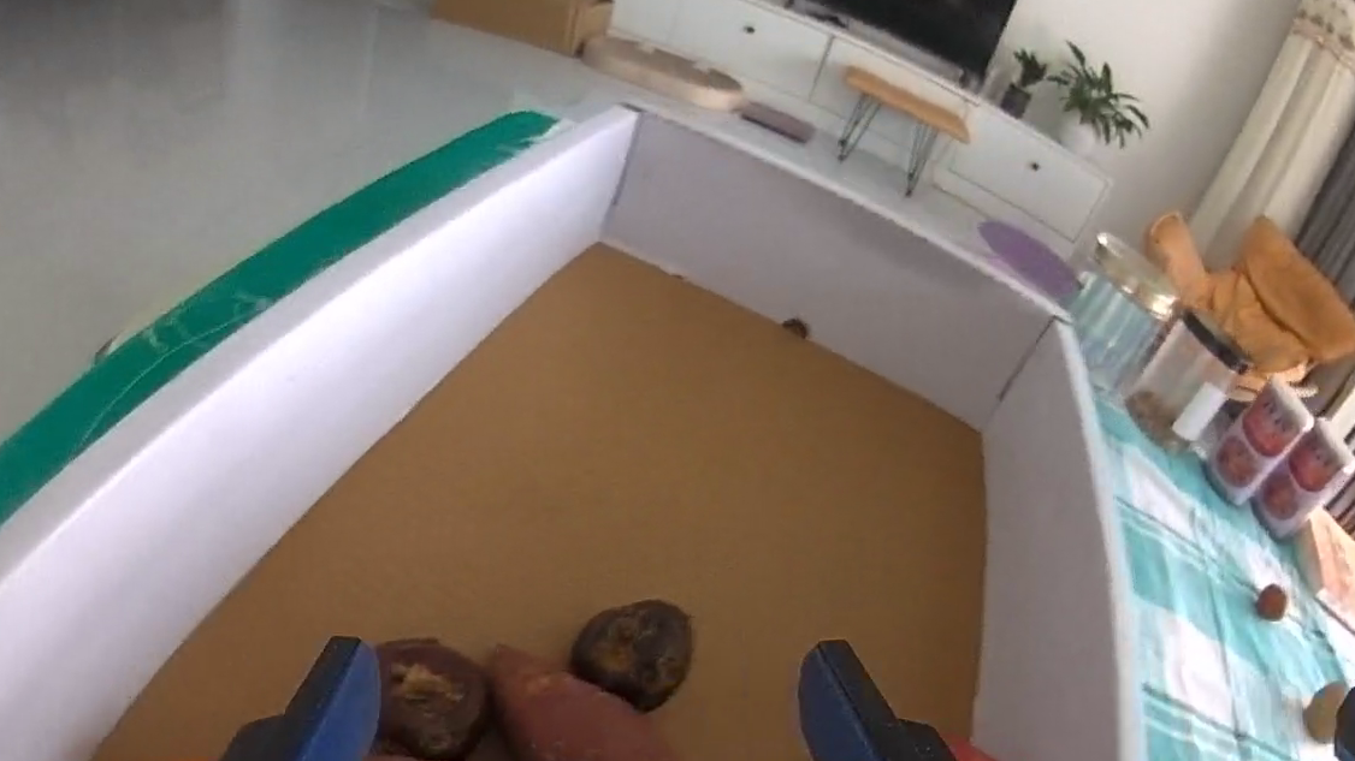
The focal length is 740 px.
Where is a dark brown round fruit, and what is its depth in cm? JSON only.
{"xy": [637, 649], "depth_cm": 24.3}
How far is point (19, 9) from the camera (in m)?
2.253
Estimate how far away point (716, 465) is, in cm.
35.4
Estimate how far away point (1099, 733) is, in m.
0.187
